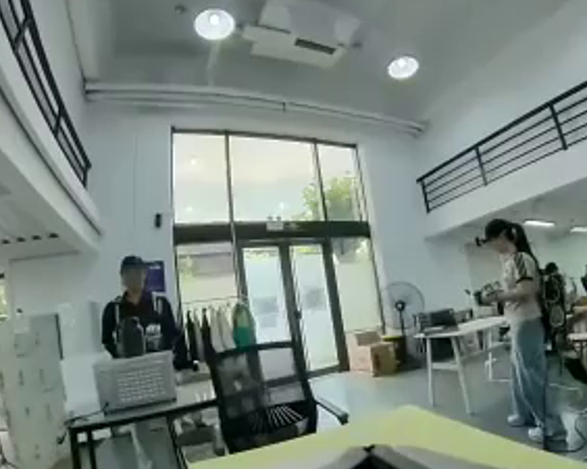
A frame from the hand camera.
Give me the depth of the spot at (467,409).
Around 2.15 metres.
Depth check: which is nearer the camera, the spot at (448,280) or the spot at (165,86)?
The spot at (165,86) is in front.
I want to know how far the spot at (205,73) is from the camera.
It's roughly 5.20 metres from the lens.
The spot at (307,190) and the spot at (117,201): which of them is farther from the lens?
Probably the spot at (307,190).
dist the spot at (117,201) to the spot at (307,190)?
Straight line: 3.02 metres.
Let me check the distance from the spot at (165,86) to the spot at (205,73).
It's about 0.86 metres.
Camera-to-spot at (192,194) range?
The camera is 5.00 metres from the spot at (192,194).
